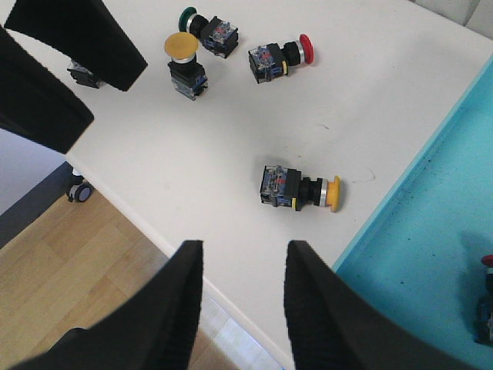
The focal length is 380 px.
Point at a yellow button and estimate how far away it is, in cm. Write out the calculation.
Pixel: (182, 44)
Opposite edges: (164, 45), (198, 45)
Size in the image = 198 - 164 = 34 px
Physical size ≈ 3.8 cm
Depth = focal length · physical size / size in the image = 380 · 3.8 / 34 = 42.5 cm
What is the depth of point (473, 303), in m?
0.355
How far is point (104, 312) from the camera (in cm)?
106.6
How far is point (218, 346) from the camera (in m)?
1.009
